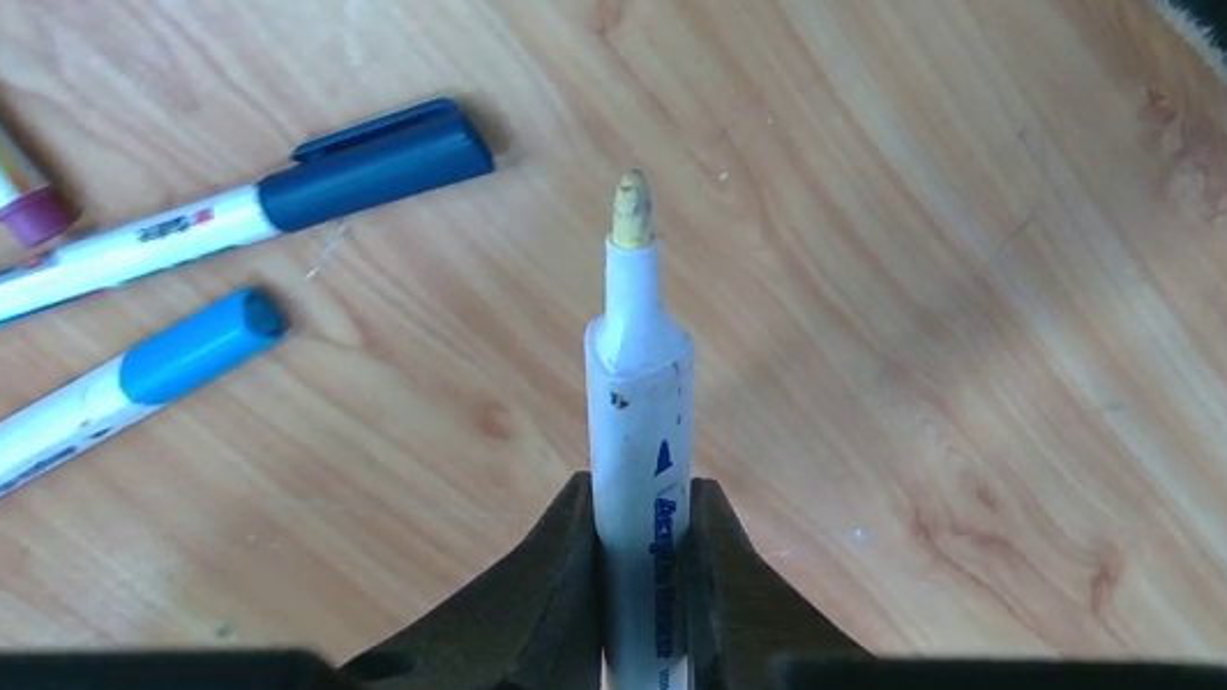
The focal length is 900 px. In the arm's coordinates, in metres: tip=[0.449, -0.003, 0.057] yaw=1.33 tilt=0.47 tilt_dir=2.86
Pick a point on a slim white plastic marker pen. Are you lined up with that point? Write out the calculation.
Slim white plastic marker pen: pixel (640, 351)
Going straight down, the gripper lands at: (648, 499)
Gap right in the picture ≈ 0.000 m
Gap up in the picture ≈ 0.039 m
Picture right, in the arm's axes = (cos(yaw), sin(yaw)) = (cos(1.33), sin(1.33)) = (0.238, 0.971)
Picture up, in the arm's axes = (-sin(yaw), cos(yaw)) = (-0.971, 0.238)
Move = gap right · picture right + gap up · picture up = 0.000 · (0.238, 0.971) + 0.039 · (-0.971, 0.238) = (-0.038, 0.009) m
Target = tip + move = (0.449, -0.003) + (-0.038, 0.009) = (0.411, 0.006) m
Length of the move = √((-0.038)² + 0.009²) = 0.039 m
Lined up (within 0.02 m)? 0.039 ≥ 0.02, so no
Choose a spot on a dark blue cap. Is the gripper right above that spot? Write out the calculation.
Dark blue cap: pixel (425, 146)
Going straight down, the gripper lands at: (648, 499)
Gap right in the picture ≈ -0.039 m
Gap up in the picture ≈ 0.053 m
Picture right, in the arm's axes = (cos(yaw), sin(yaw)) = (cos(1.33), sin(1.33)) = (0.238, 0.971)
Picture up, in the arm's axes = (-sin(yaw), cos(yaw)) = (-0.971, 0.238)
Move = gap right · picture right + gap up · picture up = -0.039 · (0.238, 0.971) + 0.053 · (-0.971, 0.238) = (-0.061, -0.025) m
Target = tip + move = (0.449, -0.003) + (-0.061, -0.025) = (0.388, -0.028) m
Length of the move = √((-0.061)² + (-0.025)²) = 0.066 m
Lined up (within 0.02 m)? 0.066 ≥ 0.02, so no
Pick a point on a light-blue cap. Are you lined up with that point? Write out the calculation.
Light-blue cap: pixel (215, 340)
Going straight down, the gripper lands at: (648, 499)
Gap right in the picture ≈ -0.082 m
Gap up in the picture ≈ 0.017 m
Picture right, in the arm's axes = (cos(yaw), sin(yaw)) = (cos(1.33), sin(1.33)) = (0.238, 0.971)
Picture up, in the arm's axes = (-sin(yaw), cos(yaw)) = (-0.971, 0.238)
Move = gap right · picture right + gap up · picture up = -0.082 · (0.238, 0.971) + 0.017 · (-0.971, 0.238) = (-0.036, -0.076) m
Target = tip + move = (0.449, -0.003) + (-0.036, -0.076) = (0.413, -0.079) m
Length of the move = √((-0.036)² + (-0.076)²) = 0.084 m
Lined up (within 0.02 m)? 0.084 ≥ 0.02, so no
